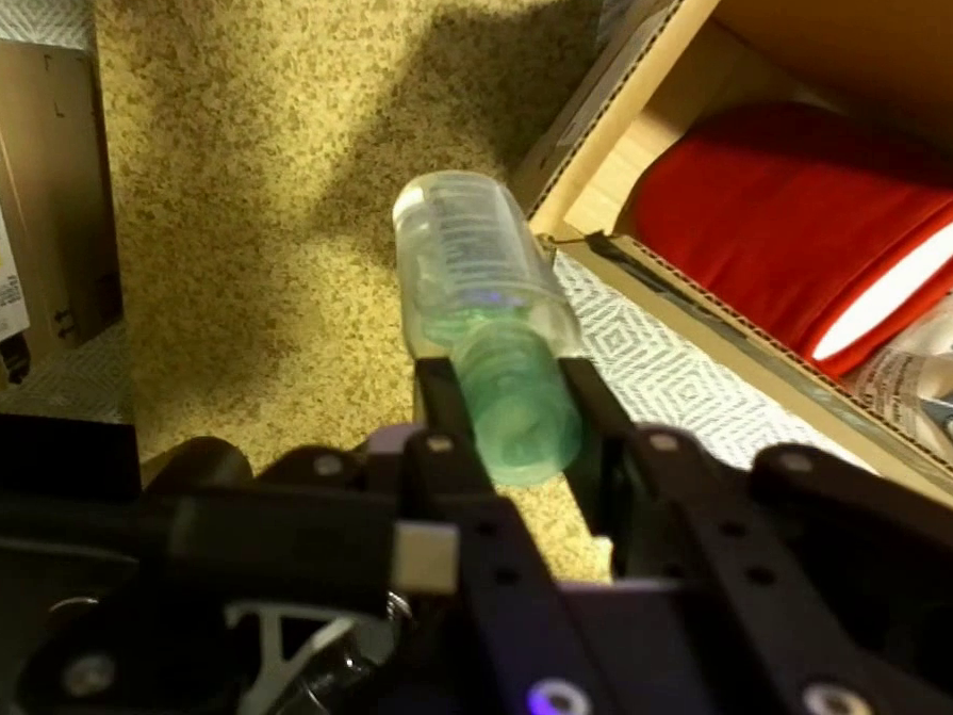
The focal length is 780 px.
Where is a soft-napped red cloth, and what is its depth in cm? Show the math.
Pixel: (789, 201)
Opposite edges: (697, 127), (938, 297)
Size in pixels = sqrt((938 - 697)^2 + (297 - 127)^2) = 295 px
True size ≈ 17.7 cm
Distance from the camera = focal length * true size / size in pixels = 780 * 17.7 / 295 = 46.8 cm
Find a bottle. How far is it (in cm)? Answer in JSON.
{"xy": [491, 319], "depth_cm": 16.8}
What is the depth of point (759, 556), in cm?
9.3
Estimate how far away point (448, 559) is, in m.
0.093
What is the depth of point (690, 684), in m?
0.082
